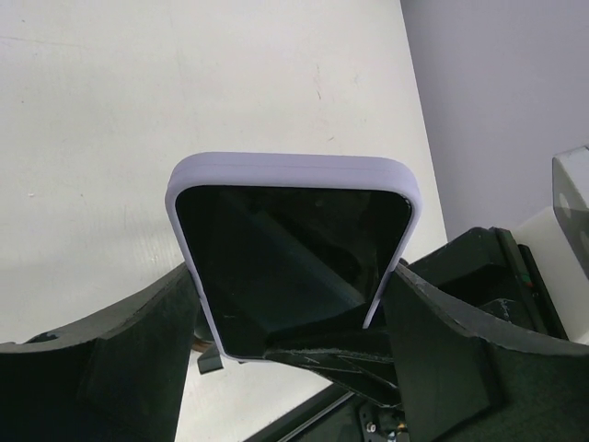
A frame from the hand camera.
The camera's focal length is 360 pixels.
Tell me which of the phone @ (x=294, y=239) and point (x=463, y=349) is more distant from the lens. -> The phone @ (x=294, y=239).
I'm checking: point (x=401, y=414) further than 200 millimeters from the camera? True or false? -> True.
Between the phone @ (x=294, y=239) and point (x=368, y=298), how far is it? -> 49 millimeters.
